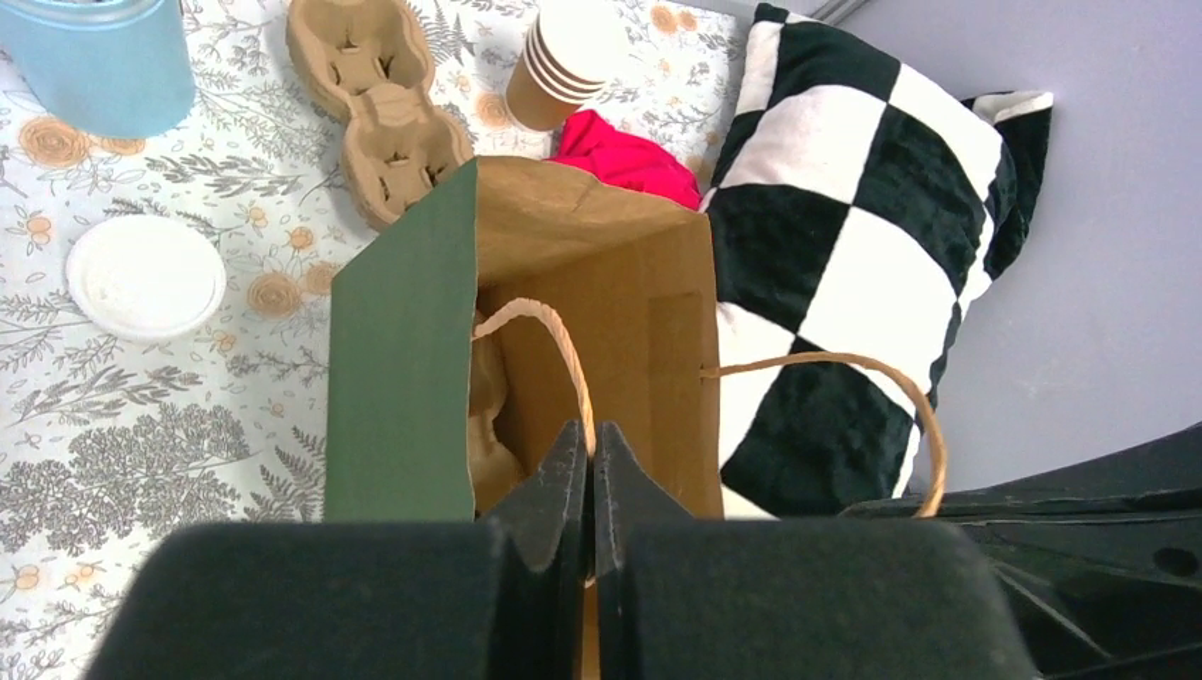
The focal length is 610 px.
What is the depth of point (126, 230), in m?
0.436
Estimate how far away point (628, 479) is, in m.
0.101
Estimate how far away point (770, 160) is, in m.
0.644
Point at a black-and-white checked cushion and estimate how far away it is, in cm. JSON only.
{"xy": [851, 184], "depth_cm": 59.6}
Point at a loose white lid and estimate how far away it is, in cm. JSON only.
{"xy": [146, 276], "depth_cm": 44.0}
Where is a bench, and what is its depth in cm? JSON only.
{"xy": [128, 424], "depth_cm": 44.0}
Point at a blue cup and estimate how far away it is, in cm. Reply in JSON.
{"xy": [101, 64], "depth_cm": 38.7}
